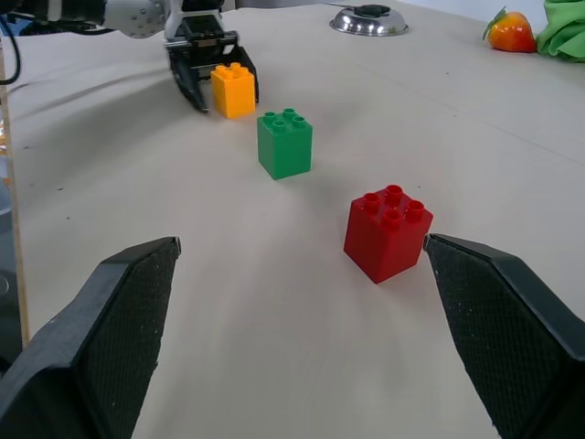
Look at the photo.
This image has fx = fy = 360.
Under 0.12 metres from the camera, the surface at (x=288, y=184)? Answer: No
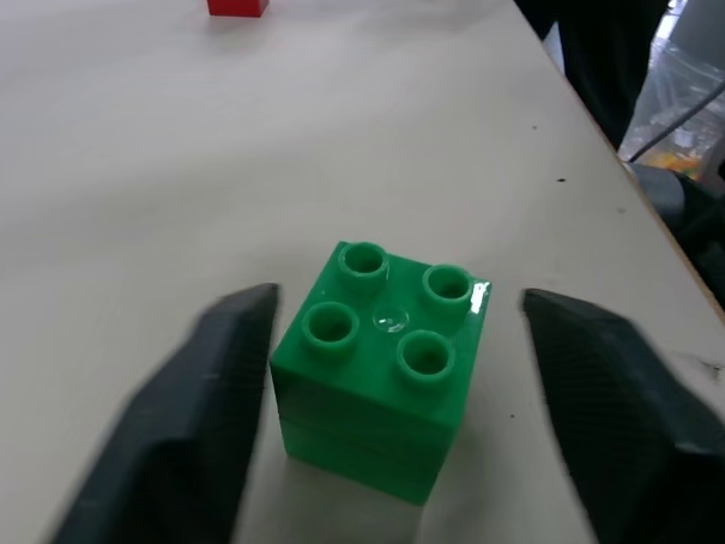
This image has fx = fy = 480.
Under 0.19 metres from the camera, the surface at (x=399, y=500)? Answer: Yes
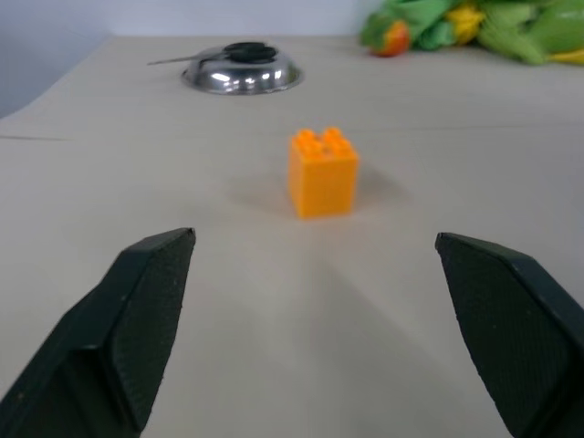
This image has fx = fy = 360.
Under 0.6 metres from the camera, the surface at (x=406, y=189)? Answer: Yes
